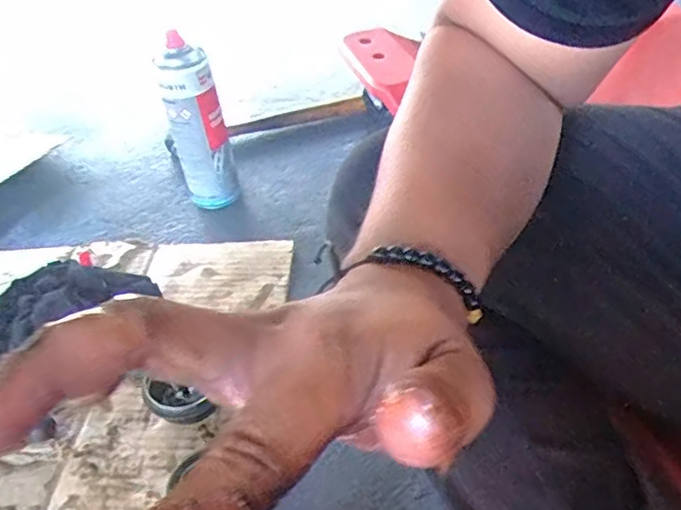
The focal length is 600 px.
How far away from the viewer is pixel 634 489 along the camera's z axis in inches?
14.36

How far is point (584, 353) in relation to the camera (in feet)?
1.246

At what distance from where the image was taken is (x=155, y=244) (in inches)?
28.58

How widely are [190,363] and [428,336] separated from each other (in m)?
0.071

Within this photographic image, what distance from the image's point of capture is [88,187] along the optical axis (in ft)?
2.761

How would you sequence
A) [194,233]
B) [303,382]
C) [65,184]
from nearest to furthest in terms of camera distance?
[303,382] < [194,233] < [65,184]

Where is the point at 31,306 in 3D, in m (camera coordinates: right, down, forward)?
(-0.326, 0.054, 0.632)

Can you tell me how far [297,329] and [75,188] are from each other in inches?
29.69

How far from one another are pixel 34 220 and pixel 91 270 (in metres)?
0.185

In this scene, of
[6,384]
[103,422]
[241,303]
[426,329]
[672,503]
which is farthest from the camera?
[241,303]

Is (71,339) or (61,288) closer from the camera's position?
(71,339)

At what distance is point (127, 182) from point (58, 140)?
175 mm

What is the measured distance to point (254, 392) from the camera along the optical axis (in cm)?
16.3

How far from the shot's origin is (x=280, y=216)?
0.746 meters

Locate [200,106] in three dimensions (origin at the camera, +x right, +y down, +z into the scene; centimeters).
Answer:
(-16.0, -17.0, 68.2)

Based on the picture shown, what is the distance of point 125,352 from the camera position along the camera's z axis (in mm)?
156

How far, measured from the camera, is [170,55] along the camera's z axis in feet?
2.118

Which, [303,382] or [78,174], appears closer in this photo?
[303,382]

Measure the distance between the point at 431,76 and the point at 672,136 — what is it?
0.576 ft

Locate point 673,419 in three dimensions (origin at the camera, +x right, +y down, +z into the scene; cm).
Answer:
(20.0, 9.9, 36.0)

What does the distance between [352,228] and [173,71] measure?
0.306 meters

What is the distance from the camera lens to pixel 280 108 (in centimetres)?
92.2

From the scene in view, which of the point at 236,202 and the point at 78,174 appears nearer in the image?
the point at 236,202
